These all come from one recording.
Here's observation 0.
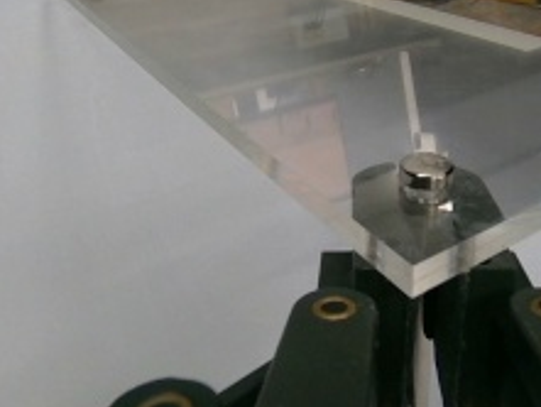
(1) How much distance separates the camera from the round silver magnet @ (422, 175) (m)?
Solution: 0.08
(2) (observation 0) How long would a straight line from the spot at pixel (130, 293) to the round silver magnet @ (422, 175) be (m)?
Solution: 0.10
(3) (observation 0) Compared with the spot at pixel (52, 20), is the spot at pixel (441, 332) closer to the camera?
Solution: yes
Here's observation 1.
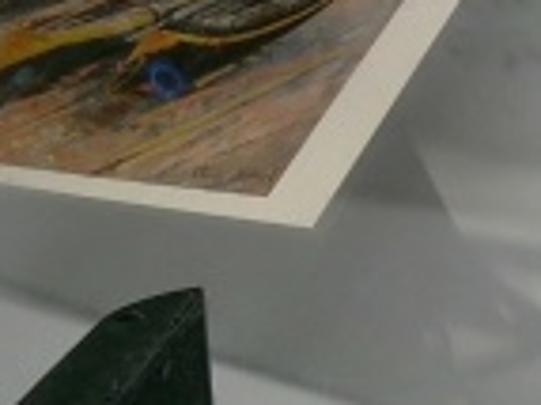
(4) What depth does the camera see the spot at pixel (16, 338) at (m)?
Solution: 0.24
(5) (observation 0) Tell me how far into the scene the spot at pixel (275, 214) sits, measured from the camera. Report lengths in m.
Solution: 0.17
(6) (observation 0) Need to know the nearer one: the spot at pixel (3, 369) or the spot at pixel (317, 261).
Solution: spot at pixel (3, 369)
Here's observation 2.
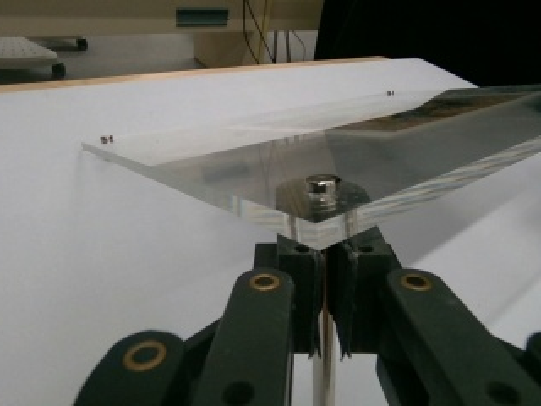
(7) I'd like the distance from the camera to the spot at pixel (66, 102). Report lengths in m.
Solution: 0.30
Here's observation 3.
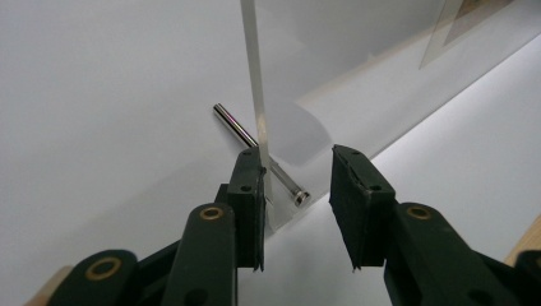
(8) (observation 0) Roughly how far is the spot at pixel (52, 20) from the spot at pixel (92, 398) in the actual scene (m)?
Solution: 0.17
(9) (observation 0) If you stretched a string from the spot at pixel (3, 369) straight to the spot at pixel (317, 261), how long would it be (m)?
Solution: 0.08
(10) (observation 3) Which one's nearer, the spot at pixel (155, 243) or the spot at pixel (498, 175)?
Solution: spot at pixel (155, 243)
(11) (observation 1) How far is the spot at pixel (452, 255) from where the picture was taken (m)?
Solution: 0.17
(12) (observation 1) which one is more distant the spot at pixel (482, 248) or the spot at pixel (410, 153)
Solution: spot at pixel (410, 153)
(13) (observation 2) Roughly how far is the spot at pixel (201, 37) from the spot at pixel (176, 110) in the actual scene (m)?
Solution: 1.67
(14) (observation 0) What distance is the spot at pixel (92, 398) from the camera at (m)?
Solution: 0.13
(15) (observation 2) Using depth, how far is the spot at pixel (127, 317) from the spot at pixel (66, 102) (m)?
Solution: 0.21
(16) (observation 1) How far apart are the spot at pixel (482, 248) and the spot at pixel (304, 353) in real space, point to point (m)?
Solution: 0.05
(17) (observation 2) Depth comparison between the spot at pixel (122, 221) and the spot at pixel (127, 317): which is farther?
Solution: spot at pixel (122, 221)
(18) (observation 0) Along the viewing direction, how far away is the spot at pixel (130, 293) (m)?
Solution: 0.15
